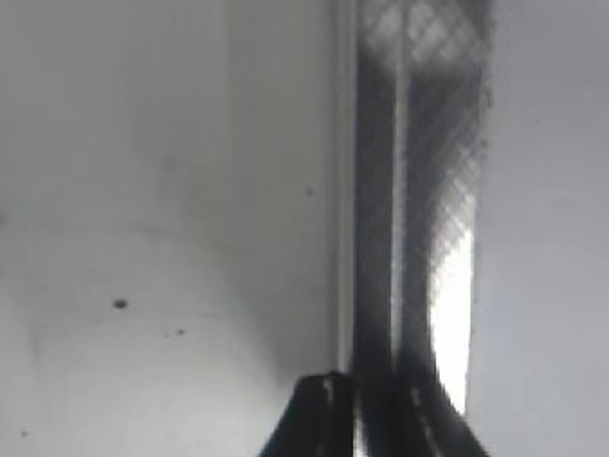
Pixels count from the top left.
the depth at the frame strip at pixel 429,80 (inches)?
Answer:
4.3 inches
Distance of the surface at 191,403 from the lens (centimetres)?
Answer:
12.7 centimetres
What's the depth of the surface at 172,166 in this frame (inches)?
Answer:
4.5 inches
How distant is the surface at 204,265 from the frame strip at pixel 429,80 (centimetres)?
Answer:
3.8 centimetres
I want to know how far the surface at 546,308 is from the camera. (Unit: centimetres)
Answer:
12.5 centimetres
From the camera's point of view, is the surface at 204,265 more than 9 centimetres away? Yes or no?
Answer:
Yes
